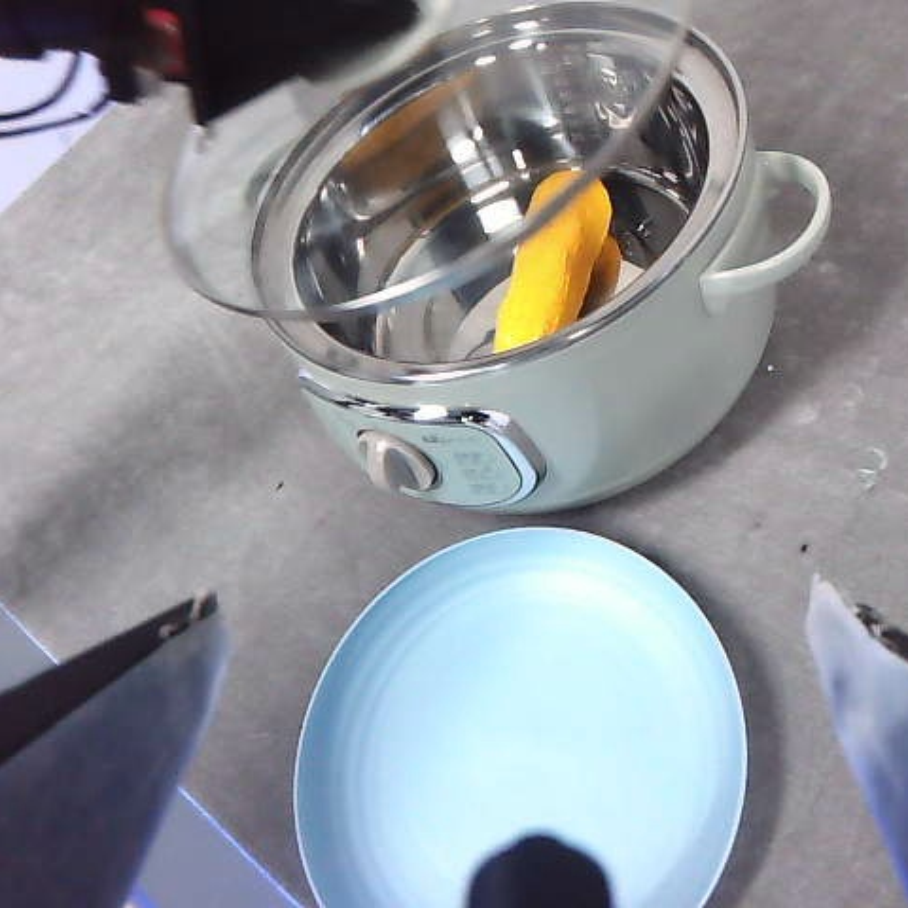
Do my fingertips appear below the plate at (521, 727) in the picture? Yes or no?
no

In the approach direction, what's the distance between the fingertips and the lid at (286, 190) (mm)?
338

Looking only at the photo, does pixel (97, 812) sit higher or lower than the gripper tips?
lower

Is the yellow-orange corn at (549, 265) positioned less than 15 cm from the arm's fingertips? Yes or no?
no

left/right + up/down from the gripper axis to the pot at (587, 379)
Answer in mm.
right 25, down 24

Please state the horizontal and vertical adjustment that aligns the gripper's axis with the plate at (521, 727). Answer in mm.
left 2, down 183

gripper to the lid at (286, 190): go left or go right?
left

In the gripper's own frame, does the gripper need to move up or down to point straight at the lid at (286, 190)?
up

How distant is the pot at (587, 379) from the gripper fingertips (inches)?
8.5

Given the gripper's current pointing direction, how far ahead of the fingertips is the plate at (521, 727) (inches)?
7.8

